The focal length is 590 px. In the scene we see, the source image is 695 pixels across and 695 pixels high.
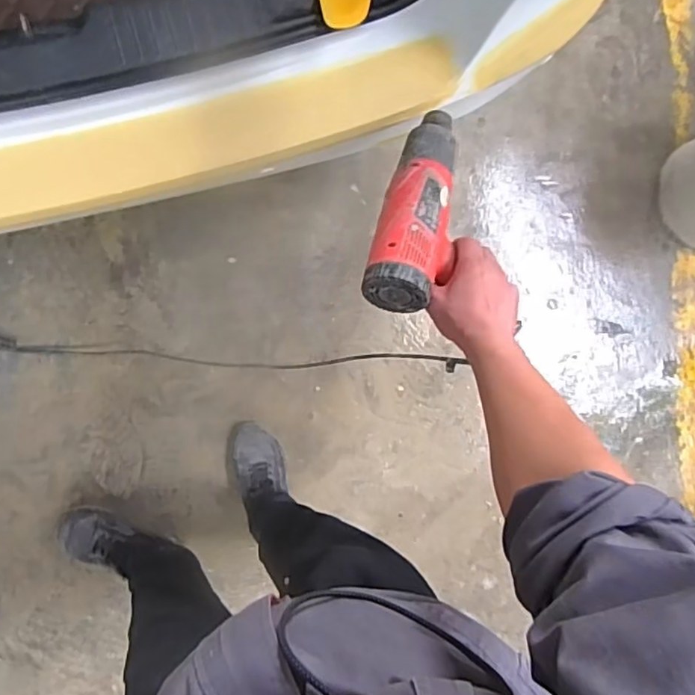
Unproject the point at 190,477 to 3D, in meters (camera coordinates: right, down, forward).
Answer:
(-0.359, 0.290, 1.306)

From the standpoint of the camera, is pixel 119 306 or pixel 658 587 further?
pixel 119 306

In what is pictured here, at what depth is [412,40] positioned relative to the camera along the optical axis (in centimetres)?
70.9

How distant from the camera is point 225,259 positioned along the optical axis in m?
1.31

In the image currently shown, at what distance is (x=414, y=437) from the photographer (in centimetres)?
140.7

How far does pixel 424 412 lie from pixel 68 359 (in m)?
0.81

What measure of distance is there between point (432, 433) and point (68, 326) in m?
0.85

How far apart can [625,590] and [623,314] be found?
1.33 meters

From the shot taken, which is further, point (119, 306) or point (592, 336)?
point (592, 336)

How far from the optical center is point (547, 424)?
432 millimetres

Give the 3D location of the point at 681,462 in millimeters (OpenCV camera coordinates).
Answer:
(837, 290, 1541)

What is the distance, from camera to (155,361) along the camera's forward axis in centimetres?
129.7

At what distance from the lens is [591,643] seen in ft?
0.88

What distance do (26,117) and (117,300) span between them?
0.68 metres

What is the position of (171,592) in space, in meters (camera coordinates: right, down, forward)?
(-0.351, 0.482, 1.143)

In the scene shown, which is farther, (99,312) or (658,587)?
(99,312)

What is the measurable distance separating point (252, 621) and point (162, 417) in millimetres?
938

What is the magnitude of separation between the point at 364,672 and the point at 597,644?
0.575ft

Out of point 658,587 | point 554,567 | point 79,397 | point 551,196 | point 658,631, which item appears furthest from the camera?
point 551,196

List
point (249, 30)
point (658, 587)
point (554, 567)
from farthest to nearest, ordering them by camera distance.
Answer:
point (249, 30) → point (554, 567) → point (658, 587)

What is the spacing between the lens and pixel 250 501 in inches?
48.68

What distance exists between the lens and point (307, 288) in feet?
4.45

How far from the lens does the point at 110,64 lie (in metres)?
0.62
